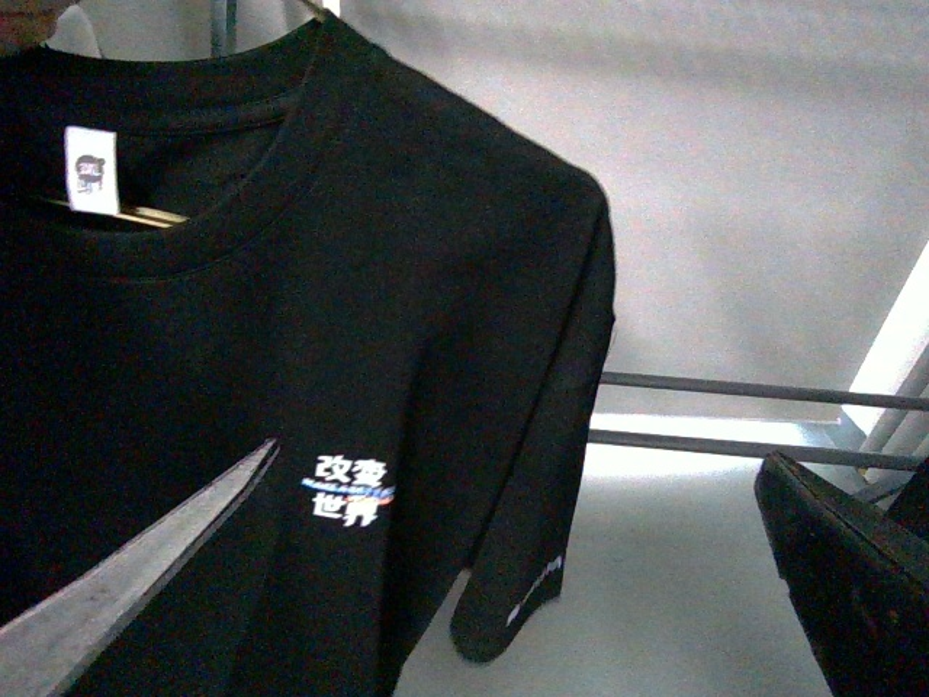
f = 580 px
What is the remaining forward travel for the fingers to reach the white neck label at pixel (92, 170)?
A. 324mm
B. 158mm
B. 158mm
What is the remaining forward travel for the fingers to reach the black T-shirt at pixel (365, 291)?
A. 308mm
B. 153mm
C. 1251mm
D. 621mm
B. 153mm
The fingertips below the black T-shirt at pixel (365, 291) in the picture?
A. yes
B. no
A. yes
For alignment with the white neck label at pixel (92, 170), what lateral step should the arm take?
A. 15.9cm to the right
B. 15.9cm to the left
B. 15.9cm to the left
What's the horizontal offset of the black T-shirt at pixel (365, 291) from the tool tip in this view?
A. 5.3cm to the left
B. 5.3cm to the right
A. 5.3cm to the left
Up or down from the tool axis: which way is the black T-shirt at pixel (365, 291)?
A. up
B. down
B. down
